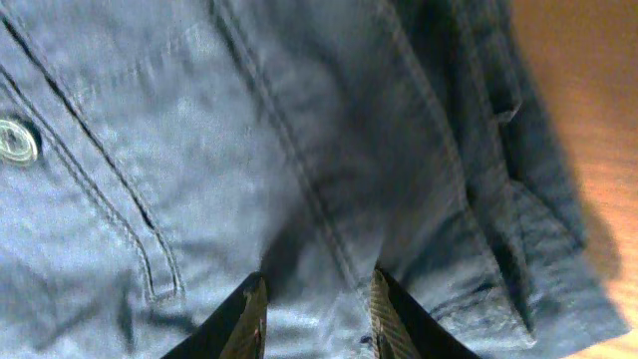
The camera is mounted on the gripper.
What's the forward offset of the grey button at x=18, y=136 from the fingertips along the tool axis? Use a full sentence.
The forward distance from the fingertips along the approach axis to the grey button at x=18, y=136 is 3.4 cm.

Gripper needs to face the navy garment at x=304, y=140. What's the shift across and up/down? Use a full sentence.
Aiming the tool tip at the navy garment at x=304, y=140 without moving forward requires 0.4 cm to the left and 4.0 cm up.

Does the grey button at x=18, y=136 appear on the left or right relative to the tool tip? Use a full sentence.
Aligning the TCP with the grey button at x=18, y=136 requires a shift to the left.

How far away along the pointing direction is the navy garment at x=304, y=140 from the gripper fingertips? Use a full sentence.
The approach-axis offset between the TCP and the navy garment at x=304, y=140 is 2.6 cm.

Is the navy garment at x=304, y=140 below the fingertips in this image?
No.

